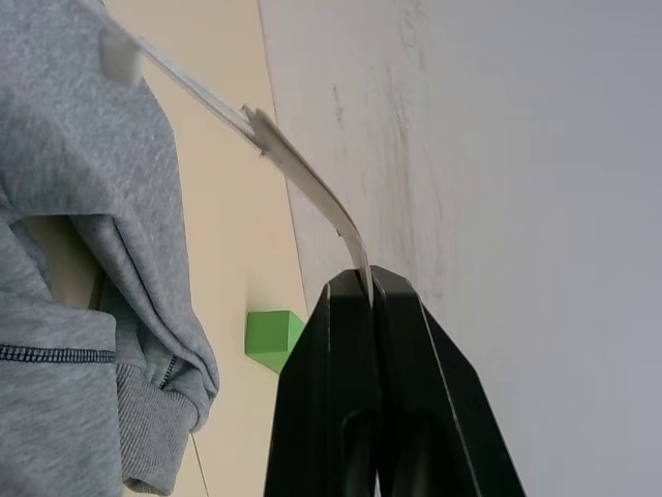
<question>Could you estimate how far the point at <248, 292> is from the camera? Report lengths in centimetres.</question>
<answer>43.6 centimetres</answer>
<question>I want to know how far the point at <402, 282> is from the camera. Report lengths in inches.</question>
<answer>3.1 inches</answer>
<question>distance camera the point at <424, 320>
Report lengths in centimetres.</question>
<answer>7.1 centimetres</answer>
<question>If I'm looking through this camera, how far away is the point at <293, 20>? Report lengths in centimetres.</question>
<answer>57.0 centimetres</answer>
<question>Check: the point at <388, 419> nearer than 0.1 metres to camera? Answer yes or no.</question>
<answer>Yes</answer>
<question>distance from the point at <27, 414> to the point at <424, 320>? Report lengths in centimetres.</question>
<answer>15.4 centimetres</answer>
